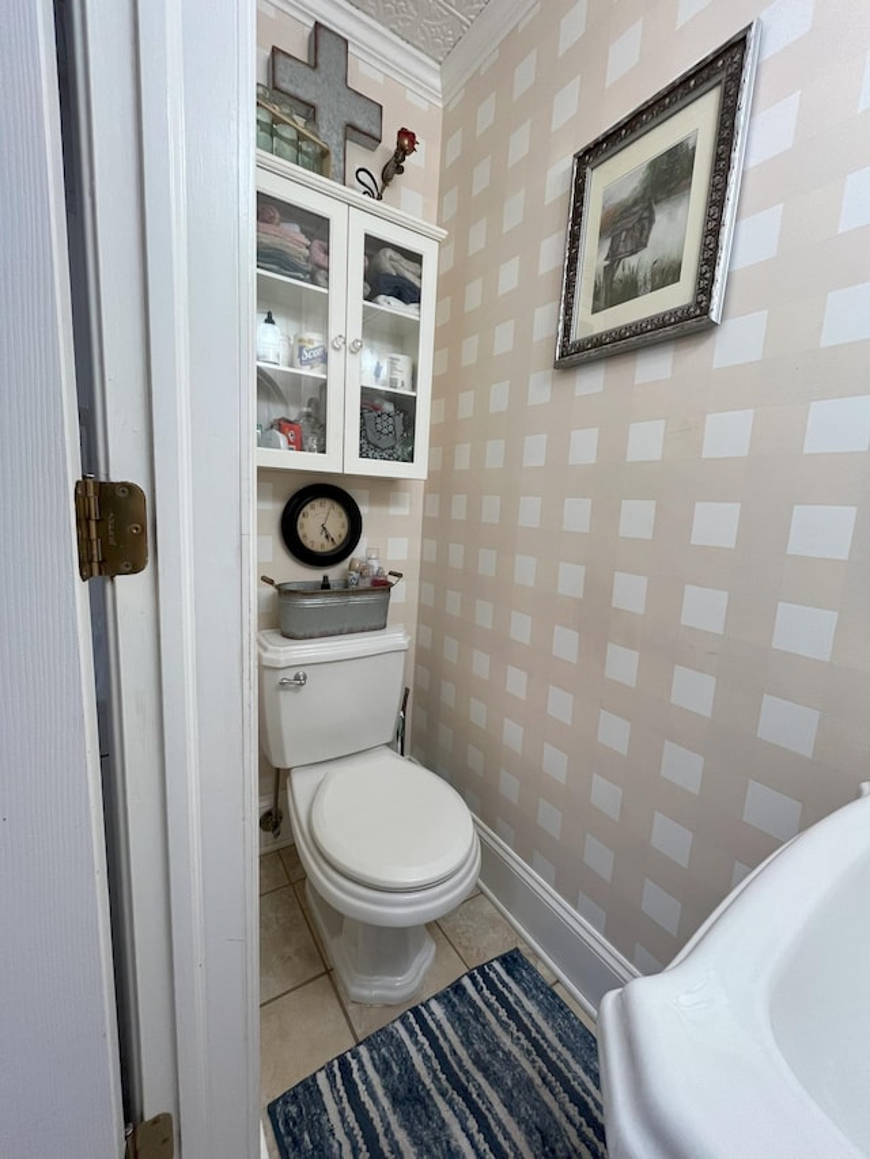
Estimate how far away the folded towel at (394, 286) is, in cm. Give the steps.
Edges: (368, 282), (420, 289)
Actual span ≈ 14.6 cm
Apparent span = √((420 - 368)² + (289 - 282)²) = 52 px
Focal length ≈ 460 px
Depth = focal length × actual span / apparent span = 460 × 14.6 / 52 = 129.2 cm
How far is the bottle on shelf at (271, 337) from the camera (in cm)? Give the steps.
Edges: (269, 310), (269, 364)
Actual span ≈ 13.7 cm
Apparent span = 364 - 310 = 54 px
Depth = focal length × actual span / apparent span = 460 × 13.7 / 54 = 116.7 cm
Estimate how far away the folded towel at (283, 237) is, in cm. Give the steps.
Edges: (257, 233), (310, 241)
Actual span ≈ 13.2 cm
Apparent span = √((310 - 257)² + (241 - 233)²) = 54 px
Depth = focal length × actual span / apparent span = 460 × 13.2 / 54 = 112.4 cm
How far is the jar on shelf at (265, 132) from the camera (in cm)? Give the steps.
Edges: (263, 107), (264, 151)
Actual span ≈ 10.5 cm
Apparent span = √((264 - 263)² + (151 - 107)²) = 44 px
Depth = focal length × actual span / apparent span = 460 × 10.5 / 44 = 109.8 cm
